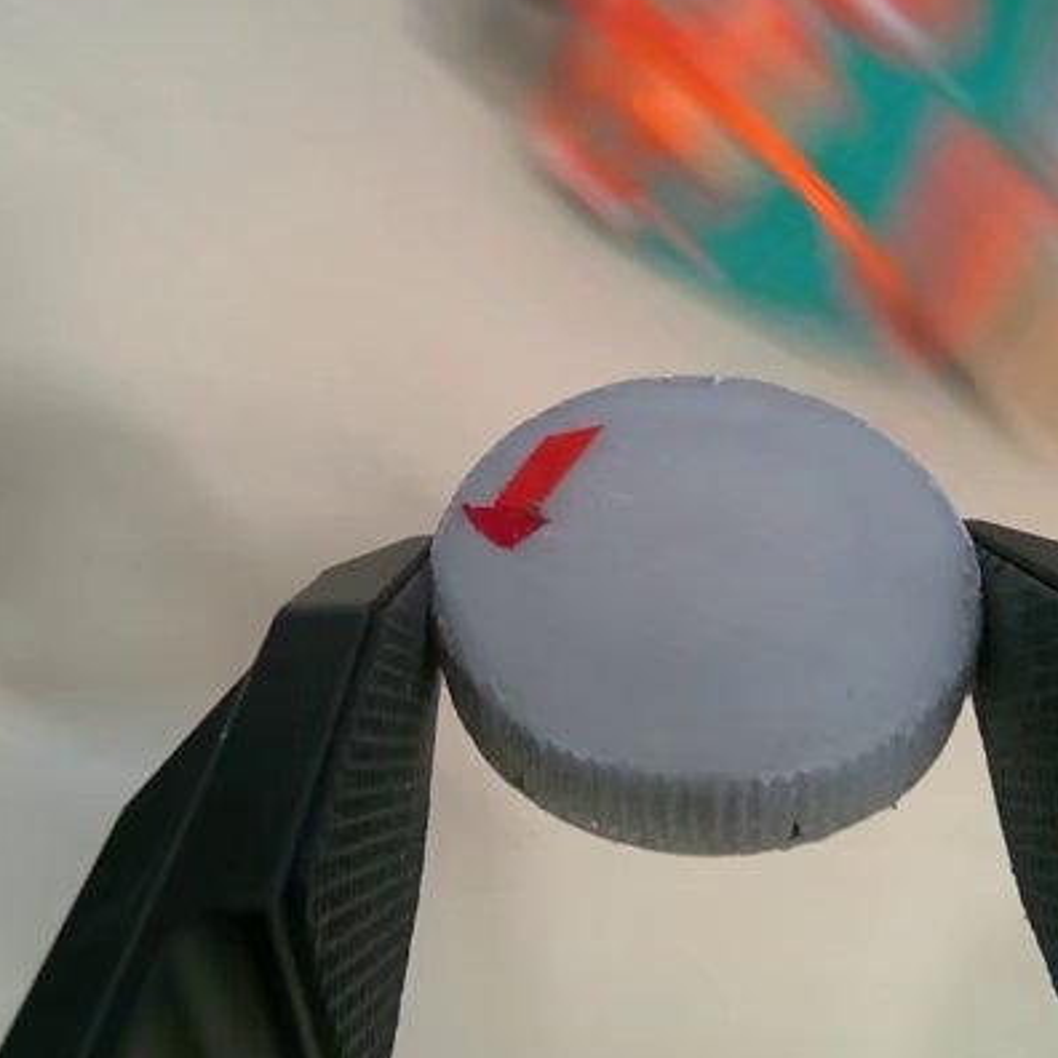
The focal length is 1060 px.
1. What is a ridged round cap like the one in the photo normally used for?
It is normally used to close a jar or bottle.
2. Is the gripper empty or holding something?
Holding something
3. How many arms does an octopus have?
Eight
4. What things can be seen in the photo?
A round grey lid with a red arrow on it, two black gripper fingers, and a blurry teal and orange area on a pale surface.
5. Check whether the width of the lid at pixel 706,605 is under 10 centimeters. (Y/N)
Y
